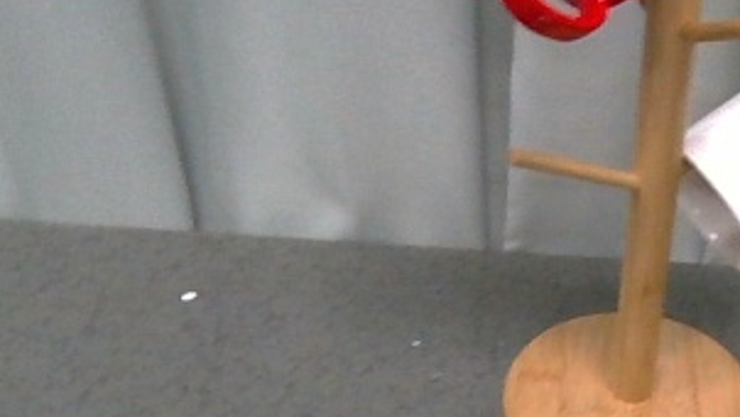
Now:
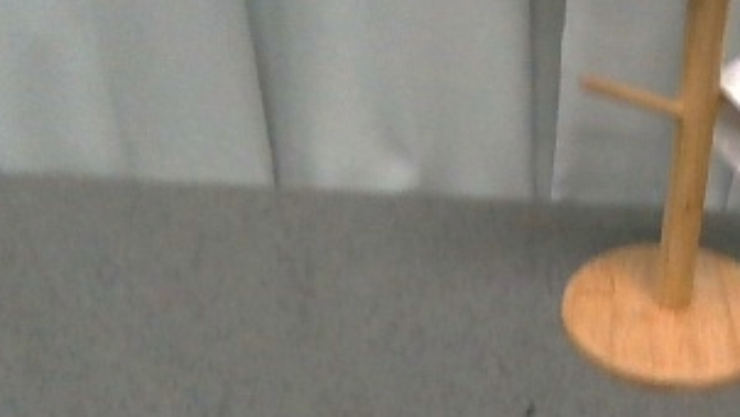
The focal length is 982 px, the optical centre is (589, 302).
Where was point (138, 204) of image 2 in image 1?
[34, 254]
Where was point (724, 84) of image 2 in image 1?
[687, 151]
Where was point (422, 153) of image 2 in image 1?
[357, 196]
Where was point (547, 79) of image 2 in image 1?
[498, 117]
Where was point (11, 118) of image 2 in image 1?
out of view
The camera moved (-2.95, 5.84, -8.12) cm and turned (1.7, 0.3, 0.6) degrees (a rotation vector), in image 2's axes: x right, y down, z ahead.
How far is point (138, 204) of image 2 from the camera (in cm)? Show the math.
In image 1: (34, 254)
Lens distortion: small
Corrected for the turn = (34, 254) rotated by (-1.7, -0.3, -0.6) degrees = (27, 289)
Shift in x = 27 − 138 = -111 px
Pixels from centre = 27 − 589 = -562 px
Depth = (focal length × move right − pixels from centre × move ahead) ÷ shift = (982 × (-2.95) − (-562) × (-8.12)) ÷ (-111) = (-2896.9 − 4563.44) ÷ (-111) = -7460.34 ÷ (-111) = 67.2 cm
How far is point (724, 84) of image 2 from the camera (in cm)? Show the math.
In image 1: (687, 151)
Lens distortion: small
Corrected for the turn = (687, 151) rotated by (-1.7, -0.3, -0.6) degrees = (680, 180)
Shift in y = 180 − 84 = 96 px
Pixels from centre = 180 − 302 = -122 px
Depth = (focal length × move down − pixels from centre × move ahead) ÷ shift = (982 × 5.84 − (-122) × (-8.12)) ÷ 96 = (5734.88 − 990.64) ÷ 96 = 4744.24 ÷ 96 = 49.4 cm
